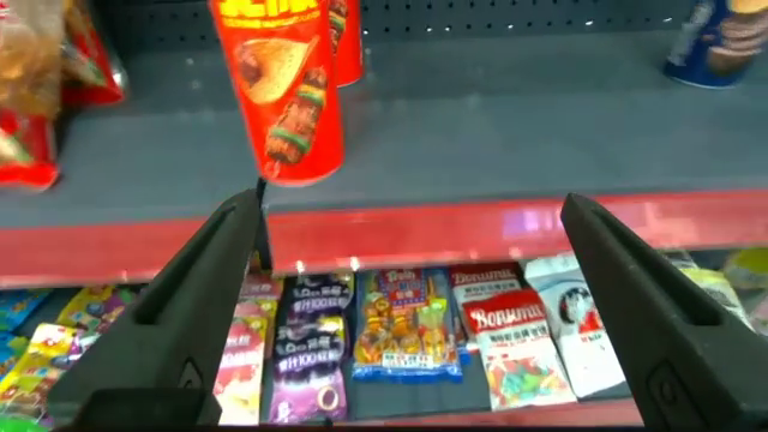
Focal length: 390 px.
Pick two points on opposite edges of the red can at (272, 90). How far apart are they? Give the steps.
Actual span ≈ 6.1 cm
Endpoints: (237, 95), (335, 84)
Span in pixels = sqrt((335 - 237)^2 + (95 - 84)^2) = 99 px
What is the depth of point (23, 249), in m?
0.265
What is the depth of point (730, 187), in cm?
27.0
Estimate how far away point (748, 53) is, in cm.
35.1
